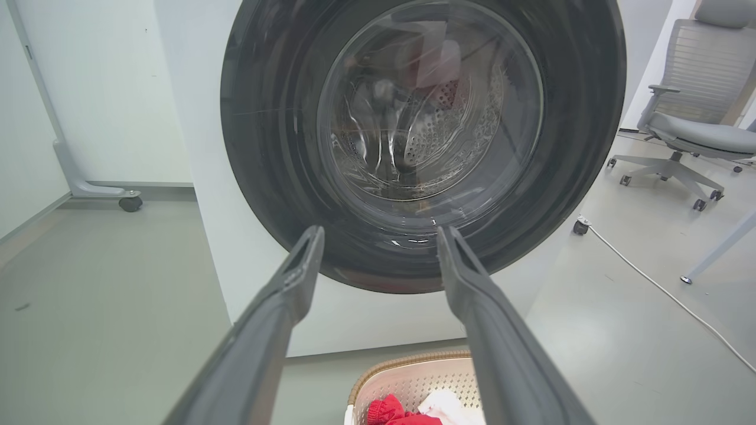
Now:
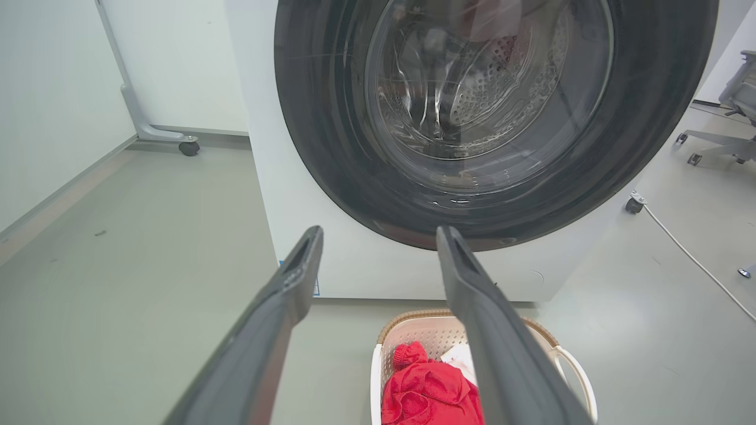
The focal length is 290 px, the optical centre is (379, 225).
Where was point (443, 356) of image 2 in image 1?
[420, 407]
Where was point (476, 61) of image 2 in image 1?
[423, 107]
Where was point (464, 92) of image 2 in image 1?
[415, 135]
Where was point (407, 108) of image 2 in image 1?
[362, 153]
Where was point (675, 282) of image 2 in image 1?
[627, 296]
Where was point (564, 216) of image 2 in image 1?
[521, 246]
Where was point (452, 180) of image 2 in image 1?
[410, 221]
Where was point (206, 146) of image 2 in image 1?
[149, 200]
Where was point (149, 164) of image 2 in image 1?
[83, 224]
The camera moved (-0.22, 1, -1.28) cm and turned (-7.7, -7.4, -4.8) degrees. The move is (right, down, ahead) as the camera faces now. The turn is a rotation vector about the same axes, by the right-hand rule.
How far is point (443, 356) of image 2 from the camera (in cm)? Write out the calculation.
Same point in image 1: (420, 407)
Lens distortion: small
Corrected for the turn = (420, 407) rotated by (7.7, 7.4, 4.8) degrees = (441, 364)
Parallax in y = 364 - 356 = 8 px, too small to triangulate
Estimated depth ≈ 51.0 cm
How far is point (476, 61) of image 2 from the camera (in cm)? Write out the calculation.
Same point in image 1: (423, 107)
Lens distortion: small
Corrected for the turn = (423, 107) rotated by (7.7, 7.4, 4.8) degrees = (479, 60)
Parallax in x = 479 - 476 = 3 px, too small to triangulate
Estimated depth ≈ 37.6 cm
